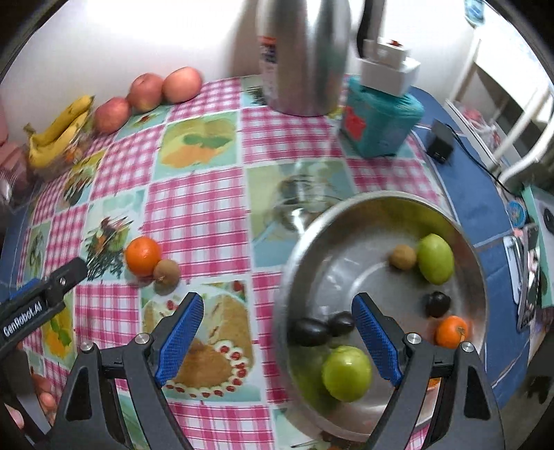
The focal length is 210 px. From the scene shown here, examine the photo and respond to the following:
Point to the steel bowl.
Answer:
[474,263]

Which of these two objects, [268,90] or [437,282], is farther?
[268,90]

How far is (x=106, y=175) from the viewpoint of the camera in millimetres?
237

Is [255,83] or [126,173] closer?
[126,173]

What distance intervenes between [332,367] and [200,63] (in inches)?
19.10

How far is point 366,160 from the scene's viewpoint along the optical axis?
0.235 metres

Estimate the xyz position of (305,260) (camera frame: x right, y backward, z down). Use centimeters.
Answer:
(2.3, -16.3, 1.7)

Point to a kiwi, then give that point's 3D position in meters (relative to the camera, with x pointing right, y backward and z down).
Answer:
(166,272), at (-0.095, -0.166, 0.030)

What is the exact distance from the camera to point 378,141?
0.673 ft

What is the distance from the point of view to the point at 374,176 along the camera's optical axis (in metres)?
0.226

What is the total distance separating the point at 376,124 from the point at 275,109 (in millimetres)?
153

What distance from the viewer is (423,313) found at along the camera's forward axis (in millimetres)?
167

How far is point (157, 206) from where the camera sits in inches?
8.47

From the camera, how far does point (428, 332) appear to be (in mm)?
159

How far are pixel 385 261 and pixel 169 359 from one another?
0.195 metres

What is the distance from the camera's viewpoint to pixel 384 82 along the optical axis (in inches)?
5.66

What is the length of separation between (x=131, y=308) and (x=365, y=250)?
0.800ft

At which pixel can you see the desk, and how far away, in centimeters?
[197, 211], 21.1 centimeters

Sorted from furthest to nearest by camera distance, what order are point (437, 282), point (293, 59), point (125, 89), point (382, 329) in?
point (125, 89), point (293, 59), point (437, 282), point (382, 329)

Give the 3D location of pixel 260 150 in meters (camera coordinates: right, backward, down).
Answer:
(-0.019, -0.239, -0.106)
